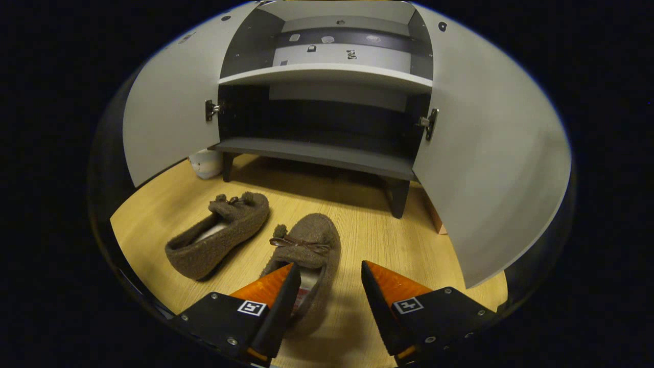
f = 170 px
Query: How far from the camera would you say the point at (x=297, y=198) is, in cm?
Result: Close to 39.8cm.
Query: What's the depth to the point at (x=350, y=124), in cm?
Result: Roughly 54.8cm.
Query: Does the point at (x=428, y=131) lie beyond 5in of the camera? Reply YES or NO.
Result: YES
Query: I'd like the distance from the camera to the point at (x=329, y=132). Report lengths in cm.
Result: Roughly 53.8cm.
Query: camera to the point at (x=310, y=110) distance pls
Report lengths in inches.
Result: Estimated at 21.2in.
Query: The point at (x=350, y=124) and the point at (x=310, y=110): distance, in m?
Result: About 0.158m apart.
